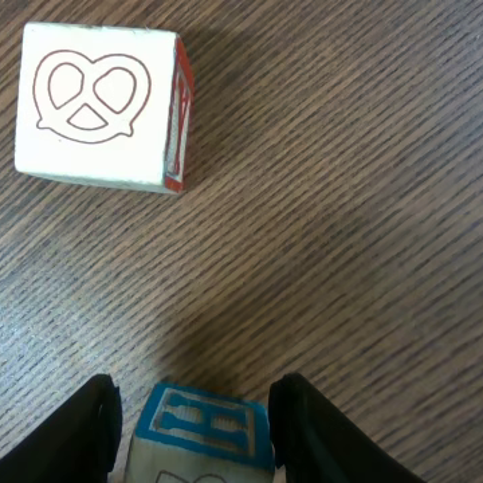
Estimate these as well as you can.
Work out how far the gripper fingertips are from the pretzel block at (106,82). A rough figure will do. 68 millimeters
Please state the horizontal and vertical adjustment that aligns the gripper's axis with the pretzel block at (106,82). left 17 millimeters, up 63 millimeters
